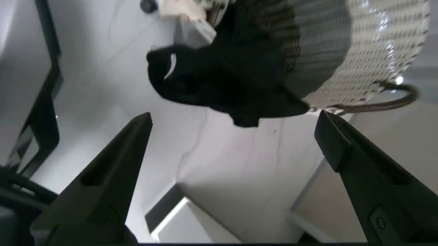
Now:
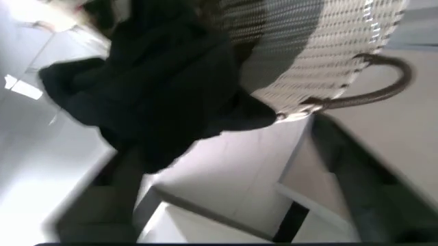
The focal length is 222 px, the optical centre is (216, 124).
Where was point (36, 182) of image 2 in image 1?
[86, 156]
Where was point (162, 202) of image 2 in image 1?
[184, 198]
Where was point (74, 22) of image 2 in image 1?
[198, 17]
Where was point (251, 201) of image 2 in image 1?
[261, 223]
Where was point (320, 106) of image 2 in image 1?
[342, 110]
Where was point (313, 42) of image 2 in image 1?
[338, 72]
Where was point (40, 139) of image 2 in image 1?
[99, 119]
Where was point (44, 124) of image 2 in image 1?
[105, 108]
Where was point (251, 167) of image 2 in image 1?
[266, 188]
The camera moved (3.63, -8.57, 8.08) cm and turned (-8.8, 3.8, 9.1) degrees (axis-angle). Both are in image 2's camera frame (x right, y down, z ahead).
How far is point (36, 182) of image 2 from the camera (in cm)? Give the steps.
In image 1: (86, 156)
Lens distortion: small
With the camera's turn undone = (86, 156) rotated by (8.8, -3.8, -9.1) degrees = (72, 144)
Parallax in y = 144 - 182 = -38 px
Pixels from centre = 144 - 124 = 20 px
Depth = (focal length × move down - pixels from centre × move ahead) / parallax = (222 × (-8.57) - 20 × 8.08) / (-38) = (-1902.54 - 161.6) / (-38) = -2064.14 / (-38) = 54.3 cm
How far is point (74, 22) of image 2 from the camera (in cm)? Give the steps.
In image 1: (198, 17)
Lens distortion: small
With the camera's turn undone = (198, 17) rotated by (8.8, -3.8, -9.1) degrees = (159, -24)
Parallax in x = 159 - 74 = 85 px
Pixels from centre = 159 - 216 = -57 px
Depth = (focal length × move right - pixels from centre × move ahead) / parallax = (222 × 3.63 - (-57) × 8.08) / 85 = (805.86 - (-460.56)) / 85 = 1266.42 / 85 = 14.9 cm
